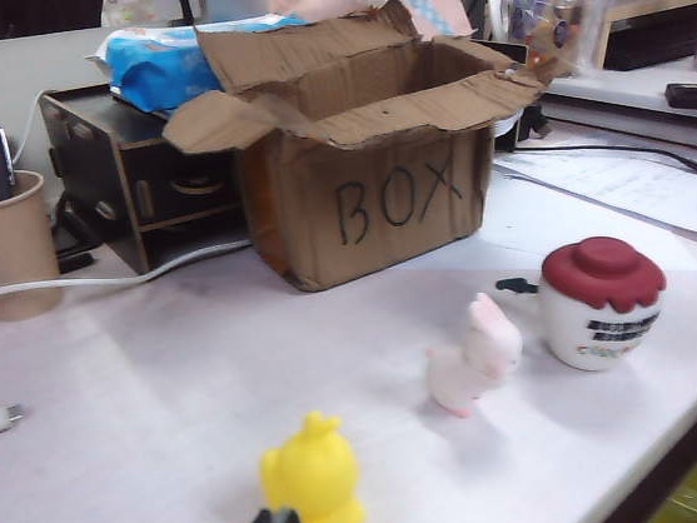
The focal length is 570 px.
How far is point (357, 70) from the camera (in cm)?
48.3
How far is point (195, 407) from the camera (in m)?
0.33
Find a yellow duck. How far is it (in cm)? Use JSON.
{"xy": [309, 476], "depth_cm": 23.1}
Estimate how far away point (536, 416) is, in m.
0.31
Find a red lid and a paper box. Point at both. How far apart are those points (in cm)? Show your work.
Red lid: at (598, 272), depth ≈ 30.7 cm
Paper box: at (357, 119), depth ≈ 35.3 cm
Difference in the image plane ≈ 16.1 cm
Depth difference = 35.3 - 30.7 = 4.6 cm
Straight-line distance = √(difference in the image plane² + depth difference²) = √(16.1² + 4.6²) = 16.7 cm
